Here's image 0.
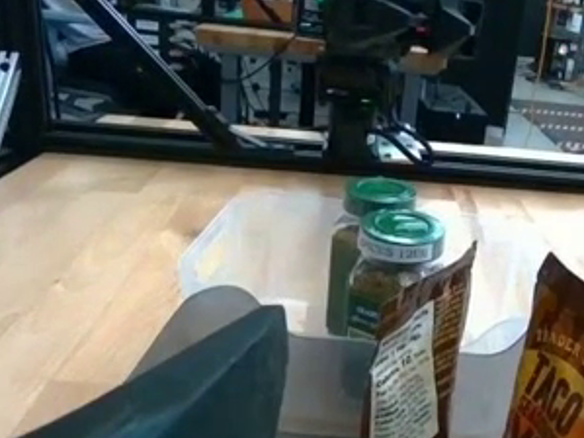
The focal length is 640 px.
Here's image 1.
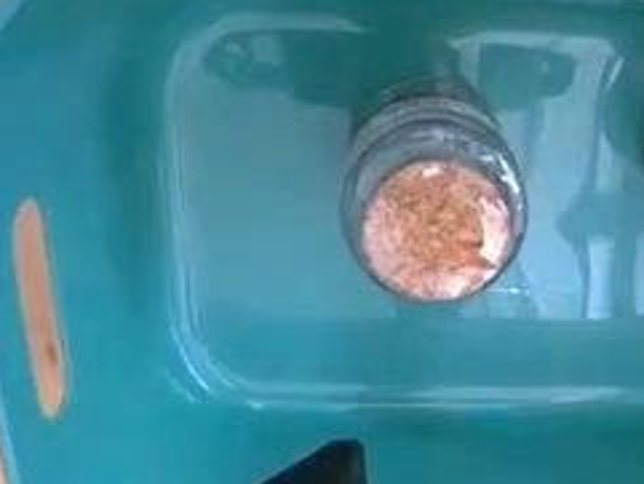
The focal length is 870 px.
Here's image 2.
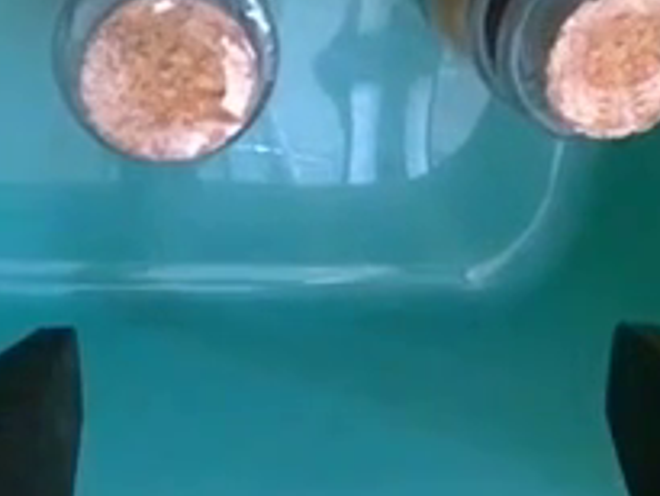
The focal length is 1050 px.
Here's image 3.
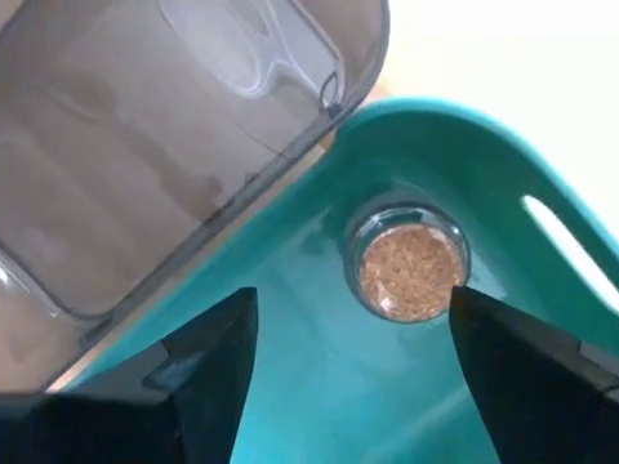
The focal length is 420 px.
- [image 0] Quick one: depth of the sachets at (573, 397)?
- About 237 mm.
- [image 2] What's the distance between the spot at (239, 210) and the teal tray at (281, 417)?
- About 51 mm.
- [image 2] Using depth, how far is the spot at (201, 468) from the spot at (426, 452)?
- About 50 mm.
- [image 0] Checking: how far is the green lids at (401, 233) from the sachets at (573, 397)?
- About 119 mm.
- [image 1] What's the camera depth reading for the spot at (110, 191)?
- About 216 mm.
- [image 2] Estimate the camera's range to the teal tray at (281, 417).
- About 239 mm.
